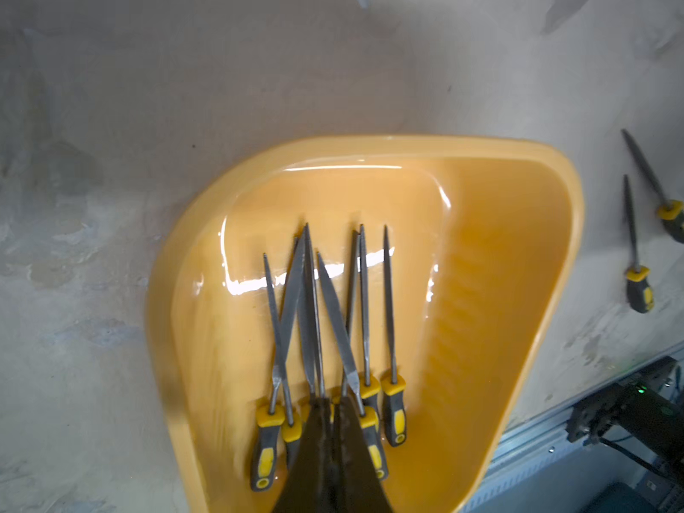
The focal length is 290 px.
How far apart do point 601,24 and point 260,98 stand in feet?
0.666

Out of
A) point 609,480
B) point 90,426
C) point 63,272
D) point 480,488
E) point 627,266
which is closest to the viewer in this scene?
point 63,272

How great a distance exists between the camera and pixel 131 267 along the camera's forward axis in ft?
0.422

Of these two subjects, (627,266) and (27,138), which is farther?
(627,266)

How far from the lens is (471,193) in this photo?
16.5 centimetres

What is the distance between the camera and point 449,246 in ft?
0.602

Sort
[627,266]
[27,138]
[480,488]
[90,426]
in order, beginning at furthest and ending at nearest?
[480,488]
[627,266]
[90,426]
[27,138]

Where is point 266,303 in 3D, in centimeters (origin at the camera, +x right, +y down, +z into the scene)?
(-4.1, 2.4, 15.8)

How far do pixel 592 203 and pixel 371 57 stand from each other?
0.220 meters

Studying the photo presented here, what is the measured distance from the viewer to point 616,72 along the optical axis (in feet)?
0.611

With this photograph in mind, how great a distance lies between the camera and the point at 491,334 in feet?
0.559

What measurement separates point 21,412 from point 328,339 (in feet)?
0.508

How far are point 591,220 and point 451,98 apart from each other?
18.3 centimetres

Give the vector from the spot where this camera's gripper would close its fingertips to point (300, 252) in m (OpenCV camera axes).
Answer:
(-0.020, -0.050, 0.054)

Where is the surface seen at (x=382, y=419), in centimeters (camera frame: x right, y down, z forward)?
(3.1, 11.8, 22.4)

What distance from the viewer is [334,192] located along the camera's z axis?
146 millimetres

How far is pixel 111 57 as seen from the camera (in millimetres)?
99

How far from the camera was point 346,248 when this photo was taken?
0.161 meters

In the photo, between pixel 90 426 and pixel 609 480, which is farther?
pixel 609 480

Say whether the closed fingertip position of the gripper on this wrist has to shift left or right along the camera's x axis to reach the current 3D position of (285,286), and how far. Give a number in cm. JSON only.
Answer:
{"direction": "left", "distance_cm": 3.0}

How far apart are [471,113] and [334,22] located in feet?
0.283

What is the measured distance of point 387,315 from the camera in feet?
0.631

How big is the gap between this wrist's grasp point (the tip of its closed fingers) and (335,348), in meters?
0.092

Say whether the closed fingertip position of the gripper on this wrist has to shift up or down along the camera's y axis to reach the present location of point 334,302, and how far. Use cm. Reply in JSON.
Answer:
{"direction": "up", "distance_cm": 2.3}

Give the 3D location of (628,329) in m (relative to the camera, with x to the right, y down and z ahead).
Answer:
(0.354, 0.085, 0.362)

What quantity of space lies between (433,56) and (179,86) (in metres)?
0.116

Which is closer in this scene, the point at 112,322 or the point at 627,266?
the point at 112,322
